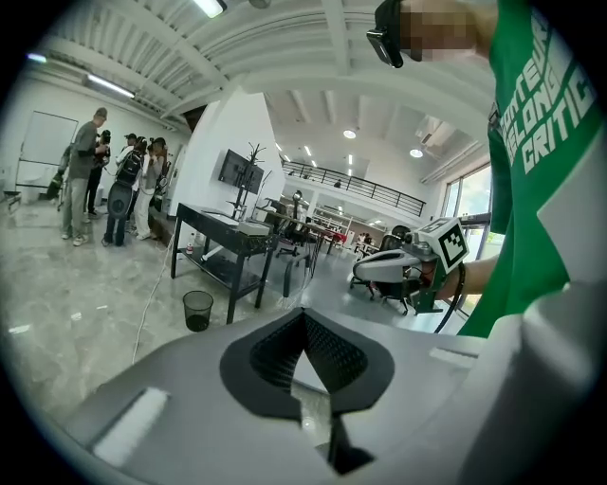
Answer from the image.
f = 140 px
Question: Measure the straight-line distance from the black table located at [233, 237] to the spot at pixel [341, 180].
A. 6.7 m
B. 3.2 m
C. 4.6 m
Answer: A.

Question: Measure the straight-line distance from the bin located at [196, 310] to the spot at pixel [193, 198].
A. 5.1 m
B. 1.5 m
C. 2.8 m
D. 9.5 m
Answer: B.

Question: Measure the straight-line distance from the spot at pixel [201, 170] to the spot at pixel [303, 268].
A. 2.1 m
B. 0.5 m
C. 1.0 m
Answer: A.

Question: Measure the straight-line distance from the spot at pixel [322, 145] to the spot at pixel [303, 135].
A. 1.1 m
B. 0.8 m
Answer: A.

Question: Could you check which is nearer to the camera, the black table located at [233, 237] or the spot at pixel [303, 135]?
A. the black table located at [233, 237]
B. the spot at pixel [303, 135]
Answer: A.

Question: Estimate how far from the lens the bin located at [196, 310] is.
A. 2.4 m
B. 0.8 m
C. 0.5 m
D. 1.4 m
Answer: B.

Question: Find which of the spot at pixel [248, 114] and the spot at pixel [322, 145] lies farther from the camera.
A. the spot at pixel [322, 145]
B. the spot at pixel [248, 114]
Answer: A.

